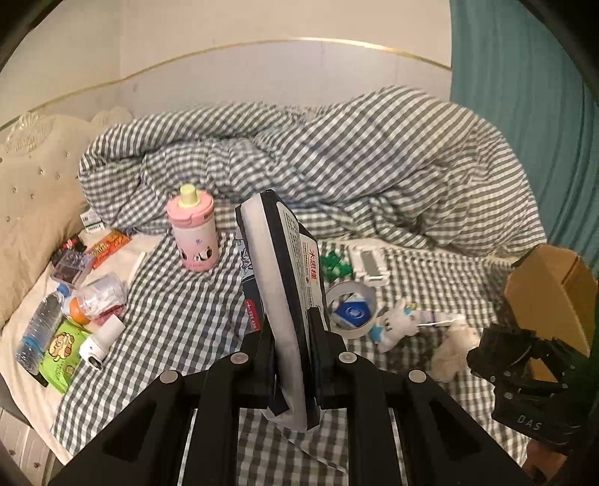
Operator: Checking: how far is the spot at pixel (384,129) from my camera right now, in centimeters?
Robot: 33.4 cm or so.
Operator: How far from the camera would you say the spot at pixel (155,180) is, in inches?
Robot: Roughly 17.7 in from the viewpoint.
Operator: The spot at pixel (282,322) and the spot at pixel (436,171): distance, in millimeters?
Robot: About 426 mm apart.
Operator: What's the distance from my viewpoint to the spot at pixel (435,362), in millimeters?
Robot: About 258 mm.
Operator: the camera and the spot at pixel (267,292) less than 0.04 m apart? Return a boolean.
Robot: False
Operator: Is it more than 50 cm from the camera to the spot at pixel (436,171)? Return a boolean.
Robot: False
